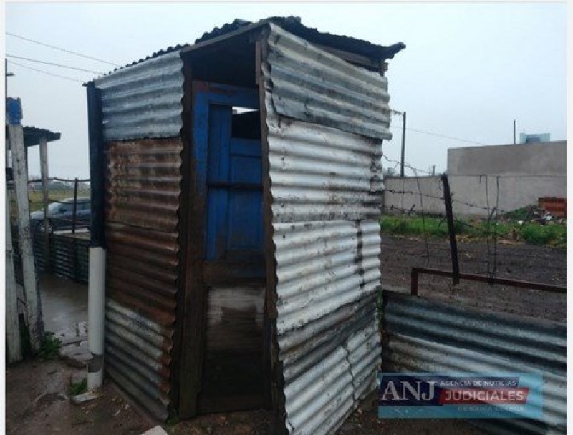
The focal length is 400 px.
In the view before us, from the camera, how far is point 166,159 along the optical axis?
3602 mm

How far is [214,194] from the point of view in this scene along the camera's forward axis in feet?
12.0

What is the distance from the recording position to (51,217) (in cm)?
1271

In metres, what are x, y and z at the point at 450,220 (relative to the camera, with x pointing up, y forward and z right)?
(-0.04, 4.64, 1.93)

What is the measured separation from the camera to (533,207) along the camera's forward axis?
2231 cm

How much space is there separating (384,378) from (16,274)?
7.74 meters

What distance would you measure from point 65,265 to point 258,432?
6922mm

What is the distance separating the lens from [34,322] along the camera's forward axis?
5191 mm

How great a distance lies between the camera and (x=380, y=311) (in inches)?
161

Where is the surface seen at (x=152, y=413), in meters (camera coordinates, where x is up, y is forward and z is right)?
(-1.89, 3.81, -1.30)

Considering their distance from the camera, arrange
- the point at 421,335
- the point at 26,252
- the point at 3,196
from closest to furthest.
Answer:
the point at 3,196 → the point at 421,335 → the point at 26,252

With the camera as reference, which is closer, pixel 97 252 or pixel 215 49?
pixel 215 49

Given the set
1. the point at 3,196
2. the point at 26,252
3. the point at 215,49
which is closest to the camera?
the point at 3,196

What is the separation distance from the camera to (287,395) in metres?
2.81

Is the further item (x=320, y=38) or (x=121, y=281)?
(x=121, y=281)

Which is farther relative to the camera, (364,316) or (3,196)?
(364,316)

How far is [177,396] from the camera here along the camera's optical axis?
3.71m

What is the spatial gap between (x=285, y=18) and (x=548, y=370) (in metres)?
3.38

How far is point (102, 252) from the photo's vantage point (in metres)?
4.32

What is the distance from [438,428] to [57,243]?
8.57 meters

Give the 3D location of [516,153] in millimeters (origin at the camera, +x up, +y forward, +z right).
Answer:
(4253, 26219, 15231)

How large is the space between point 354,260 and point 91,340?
299 centimetres

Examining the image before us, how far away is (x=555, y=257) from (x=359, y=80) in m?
10.3
